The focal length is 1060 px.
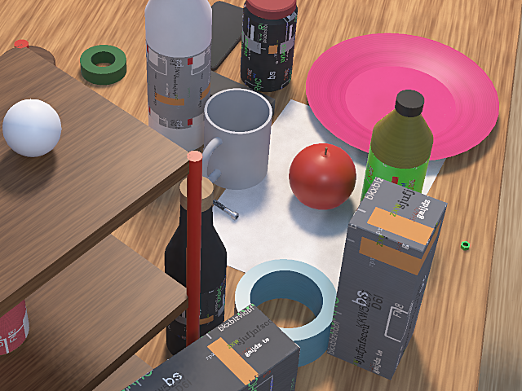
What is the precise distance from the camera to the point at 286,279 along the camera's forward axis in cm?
113.6

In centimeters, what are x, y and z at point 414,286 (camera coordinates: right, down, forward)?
(14.2, 8.4, 98.3)

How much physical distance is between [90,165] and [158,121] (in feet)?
1.616

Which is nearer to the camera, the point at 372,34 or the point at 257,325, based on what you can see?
the point at 257,325

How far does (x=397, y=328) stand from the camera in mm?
1032

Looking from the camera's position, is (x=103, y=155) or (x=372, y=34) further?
(x=372, y=34)

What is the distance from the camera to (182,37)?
118.0 centimetres

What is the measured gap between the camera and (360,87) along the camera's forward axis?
1.405 metres

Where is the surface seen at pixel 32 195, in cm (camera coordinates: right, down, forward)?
(-16.6, 0.0, 77.0)

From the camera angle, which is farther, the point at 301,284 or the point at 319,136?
the point at 319,136

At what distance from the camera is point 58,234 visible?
0.746 metres

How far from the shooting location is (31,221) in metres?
0.752

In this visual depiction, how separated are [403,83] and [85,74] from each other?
1.379 ft

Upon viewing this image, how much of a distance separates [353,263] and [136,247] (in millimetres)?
305

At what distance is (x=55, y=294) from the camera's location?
920mm

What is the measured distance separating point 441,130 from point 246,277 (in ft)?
1.254

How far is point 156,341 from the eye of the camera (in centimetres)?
111.2

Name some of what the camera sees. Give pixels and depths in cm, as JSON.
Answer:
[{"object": "bottle", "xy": [400, 145], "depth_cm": 114.2}, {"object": "mug", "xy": [236, 150], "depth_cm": 122.2}]
